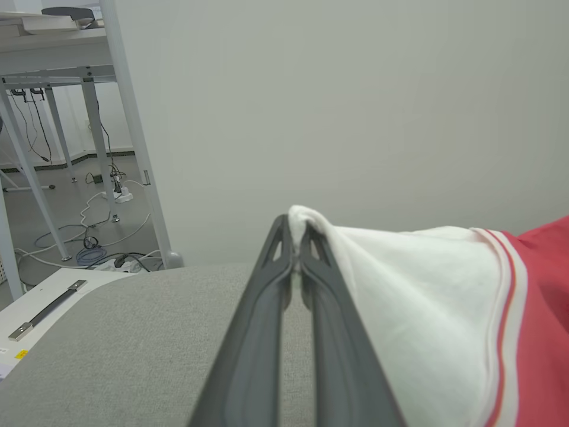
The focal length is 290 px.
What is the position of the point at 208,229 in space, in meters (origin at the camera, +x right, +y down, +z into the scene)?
(-0.185, 0.037, 0.708)

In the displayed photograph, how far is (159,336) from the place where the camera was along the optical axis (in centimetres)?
33.6

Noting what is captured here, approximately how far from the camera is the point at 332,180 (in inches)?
25.59

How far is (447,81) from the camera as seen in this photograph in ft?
1.83

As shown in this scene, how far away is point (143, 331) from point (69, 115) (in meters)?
3.01

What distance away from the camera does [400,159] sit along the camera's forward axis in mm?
630

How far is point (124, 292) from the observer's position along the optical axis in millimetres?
433

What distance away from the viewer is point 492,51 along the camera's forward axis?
535mm

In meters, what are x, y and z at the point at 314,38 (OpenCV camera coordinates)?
(0.056, -0.327, 0.524)

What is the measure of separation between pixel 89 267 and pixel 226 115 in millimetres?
966

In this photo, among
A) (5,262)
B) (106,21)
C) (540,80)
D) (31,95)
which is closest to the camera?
(106,21)

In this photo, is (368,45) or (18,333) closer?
(368,45)

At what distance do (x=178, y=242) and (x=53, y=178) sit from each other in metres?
2.38

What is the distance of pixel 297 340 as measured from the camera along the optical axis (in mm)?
313

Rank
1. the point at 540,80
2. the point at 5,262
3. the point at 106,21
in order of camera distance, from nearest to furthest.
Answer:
the point at 106,21, the point at 540,80, the point at 5,262

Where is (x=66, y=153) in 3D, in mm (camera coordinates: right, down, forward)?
(-1854, -513, 2386)

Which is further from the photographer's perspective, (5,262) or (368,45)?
(5,262)

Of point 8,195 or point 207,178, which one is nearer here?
point 207,178

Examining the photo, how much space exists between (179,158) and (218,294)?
0.35 m

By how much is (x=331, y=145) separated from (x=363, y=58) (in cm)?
17.6

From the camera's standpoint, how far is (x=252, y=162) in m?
0.63

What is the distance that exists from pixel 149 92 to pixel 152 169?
166 mm

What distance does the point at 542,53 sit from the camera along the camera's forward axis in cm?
53.6
